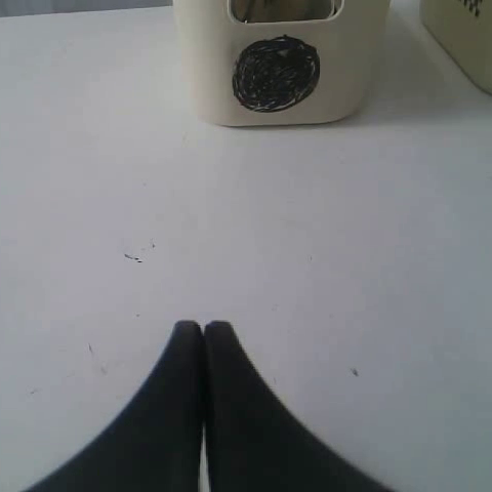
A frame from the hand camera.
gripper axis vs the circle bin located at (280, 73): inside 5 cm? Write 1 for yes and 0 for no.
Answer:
0
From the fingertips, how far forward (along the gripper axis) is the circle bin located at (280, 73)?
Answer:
About 11.8 in
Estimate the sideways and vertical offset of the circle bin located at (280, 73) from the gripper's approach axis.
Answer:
Right by 2.4 in, then up by 1.7 in
